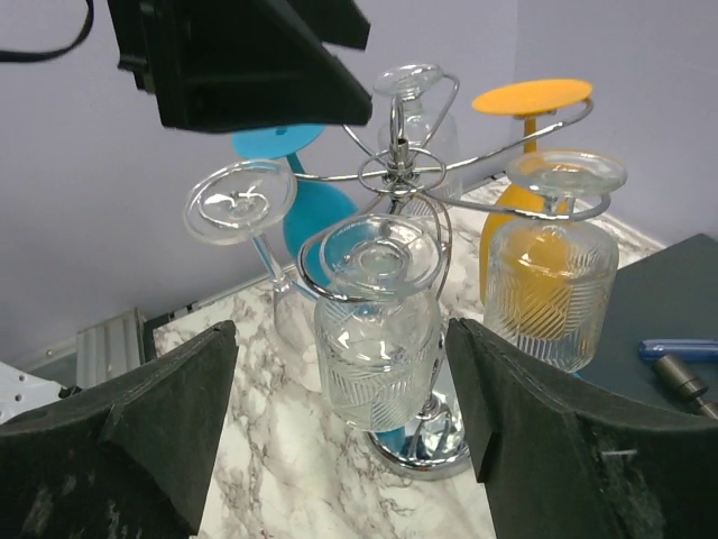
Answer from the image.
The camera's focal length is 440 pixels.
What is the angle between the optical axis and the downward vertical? Around 48 degrees.
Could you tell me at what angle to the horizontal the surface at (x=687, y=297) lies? Around 1 degree.
